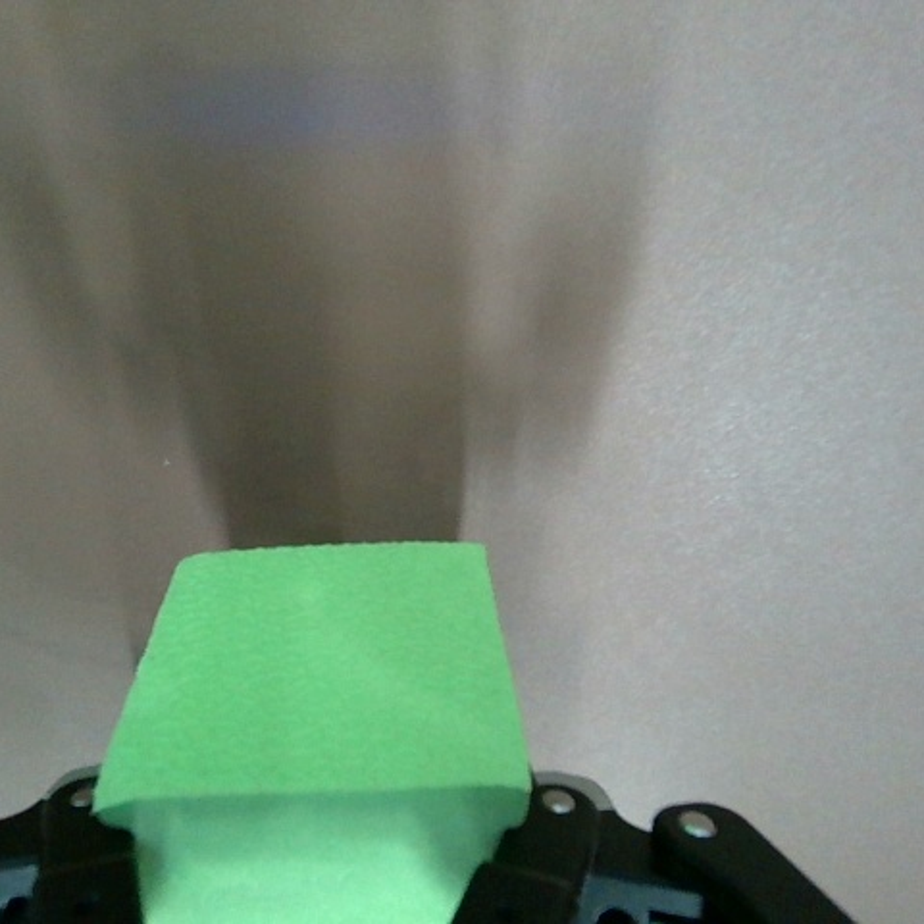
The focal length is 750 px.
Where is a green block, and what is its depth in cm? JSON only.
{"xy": [318, 765], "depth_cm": 10.2}
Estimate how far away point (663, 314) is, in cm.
15.1
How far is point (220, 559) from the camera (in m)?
0.14
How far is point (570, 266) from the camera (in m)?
0.15
